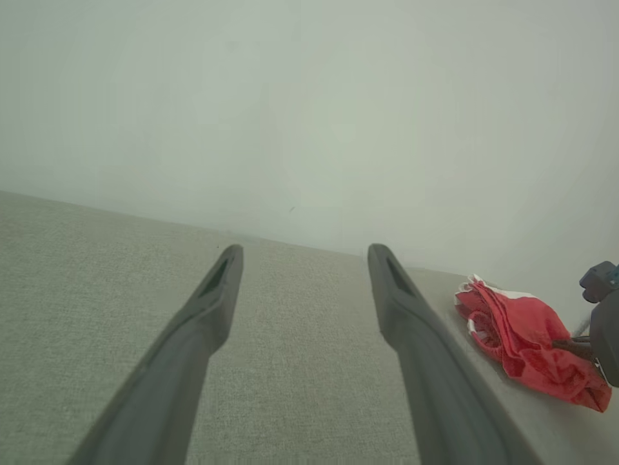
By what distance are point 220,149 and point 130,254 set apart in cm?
29.7

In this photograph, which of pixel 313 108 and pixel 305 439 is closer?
pixel 305 439

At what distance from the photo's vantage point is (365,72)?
1.882 ft

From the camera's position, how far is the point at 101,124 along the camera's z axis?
0.484 m

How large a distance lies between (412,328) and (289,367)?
210mm

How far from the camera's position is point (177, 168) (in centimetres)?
55.0

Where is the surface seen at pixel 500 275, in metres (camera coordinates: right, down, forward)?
(0.569, 0.128, 0.959)

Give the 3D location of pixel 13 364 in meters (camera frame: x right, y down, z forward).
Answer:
(-0.183, 0.082, 0.183)

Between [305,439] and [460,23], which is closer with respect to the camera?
[305,439]

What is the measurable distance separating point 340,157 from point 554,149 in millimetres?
588

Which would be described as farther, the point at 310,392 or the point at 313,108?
the point at 313,108

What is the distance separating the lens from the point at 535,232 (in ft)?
2.922

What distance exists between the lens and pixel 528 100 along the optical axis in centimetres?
71.0

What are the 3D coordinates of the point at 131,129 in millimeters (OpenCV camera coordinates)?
(-293, -169, 499)

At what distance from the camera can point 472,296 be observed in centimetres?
47.6

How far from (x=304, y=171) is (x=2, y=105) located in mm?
492

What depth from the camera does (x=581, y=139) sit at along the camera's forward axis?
0.810 meters

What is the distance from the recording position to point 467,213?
80.8 cm

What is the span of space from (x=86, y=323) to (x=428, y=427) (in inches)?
9.87

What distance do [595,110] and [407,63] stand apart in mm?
573

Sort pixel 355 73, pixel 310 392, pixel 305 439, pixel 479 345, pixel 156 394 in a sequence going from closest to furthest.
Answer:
pixel 156 394
pixel 305 439
pixel 310 392
pixel 479 345
pixel 355 73

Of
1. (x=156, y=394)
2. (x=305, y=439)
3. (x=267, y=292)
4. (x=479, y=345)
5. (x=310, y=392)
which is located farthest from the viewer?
(x=479, y=345)

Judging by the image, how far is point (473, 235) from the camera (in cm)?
85.2
